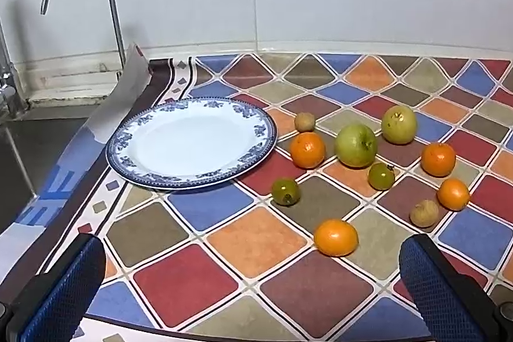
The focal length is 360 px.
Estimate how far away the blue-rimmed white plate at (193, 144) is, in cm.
46.2
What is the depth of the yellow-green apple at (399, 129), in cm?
45.0
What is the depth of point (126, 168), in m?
0.397
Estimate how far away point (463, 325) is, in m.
0.064
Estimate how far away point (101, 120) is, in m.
0.505
